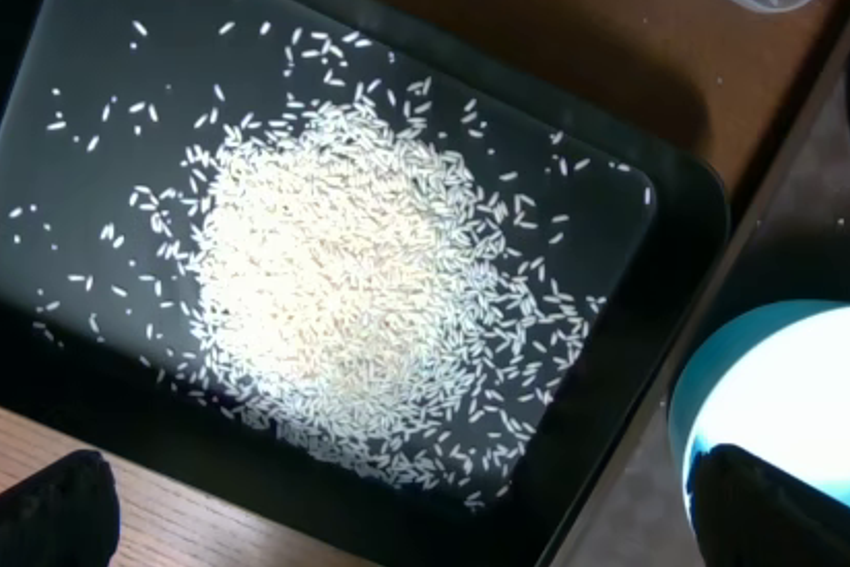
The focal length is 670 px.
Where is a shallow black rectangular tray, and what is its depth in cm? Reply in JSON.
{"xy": [469, 553], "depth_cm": 27.8}
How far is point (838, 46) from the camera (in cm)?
25.0
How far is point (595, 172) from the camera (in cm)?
26.1
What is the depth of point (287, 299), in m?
0.271
